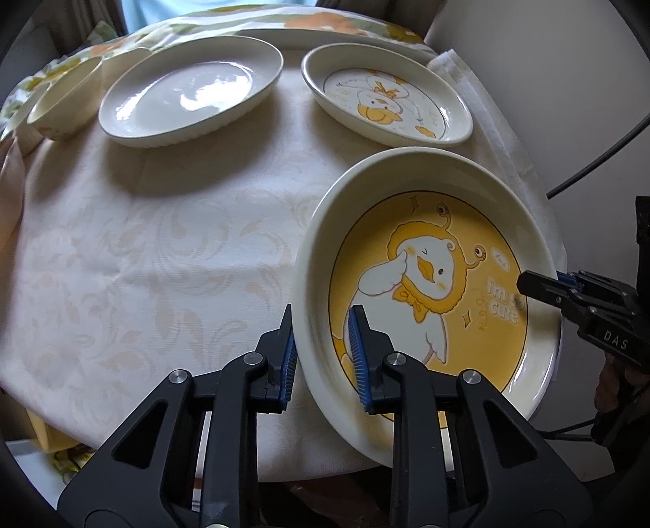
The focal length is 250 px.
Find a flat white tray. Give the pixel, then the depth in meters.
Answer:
(325, 34), 0.212 meters

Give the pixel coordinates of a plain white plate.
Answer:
(190, 89)

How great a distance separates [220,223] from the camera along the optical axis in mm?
151

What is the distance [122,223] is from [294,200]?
13.0 cm

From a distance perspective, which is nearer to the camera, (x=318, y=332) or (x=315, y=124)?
(x=318, y=332)

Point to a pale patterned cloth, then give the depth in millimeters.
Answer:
(162,252), 136 millimeters

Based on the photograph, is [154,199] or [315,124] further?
[315,124]

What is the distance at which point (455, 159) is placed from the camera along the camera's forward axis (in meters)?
0.15

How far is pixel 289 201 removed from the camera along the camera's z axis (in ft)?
0.54

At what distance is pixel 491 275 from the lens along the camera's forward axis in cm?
15.7

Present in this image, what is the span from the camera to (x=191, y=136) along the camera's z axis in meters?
0.15

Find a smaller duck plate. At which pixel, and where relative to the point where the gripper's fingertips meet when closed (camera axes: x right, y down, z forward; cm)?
(386, 95), offset (6.8, -20.5, 10.4)

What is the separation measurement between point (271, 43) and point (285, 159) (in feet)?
0.59

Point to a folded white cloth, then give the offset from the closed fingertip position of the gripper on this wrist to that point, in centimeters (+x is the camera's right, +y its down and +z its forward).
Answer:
(479, 89), offset (16.4, -20.3, 5.6)

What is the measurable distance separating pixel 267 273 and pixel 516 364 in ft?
0.63

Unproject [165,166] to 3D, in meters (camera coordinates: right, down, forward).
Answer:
(-0.124, -0.064, 0.158)

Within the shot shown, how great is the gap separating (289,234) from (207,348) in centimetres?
8.6

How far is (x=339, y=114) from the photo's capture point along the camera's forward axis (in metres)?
0.18

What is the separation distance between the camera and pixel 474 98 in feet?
0.64

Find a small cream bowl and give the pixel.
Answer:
(67, 97)

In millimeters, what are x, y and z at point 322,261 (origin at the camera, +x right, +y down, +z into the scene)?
(-2, 6, 128)

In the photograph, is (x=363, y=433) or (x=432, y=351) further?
(x=432, y=351)

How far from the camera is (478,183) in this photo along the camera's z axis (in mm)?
159
